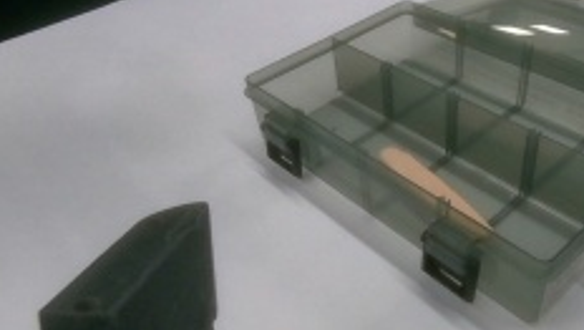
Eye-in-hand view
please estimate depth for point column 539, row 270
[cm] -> The depth is 18.2 centimetres.
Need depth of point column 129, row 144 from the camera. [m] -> 0.354 metres, roughly.
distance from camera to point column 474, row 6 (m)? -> It's 0.398 metres away.
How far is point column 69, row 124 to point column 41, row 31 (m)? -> Around 0.159 metres, point to point.
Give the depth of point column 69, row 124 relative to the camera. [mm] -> Close to 383 millimetres.
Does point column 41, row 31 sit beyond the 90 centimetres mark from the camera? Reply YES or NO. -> NO
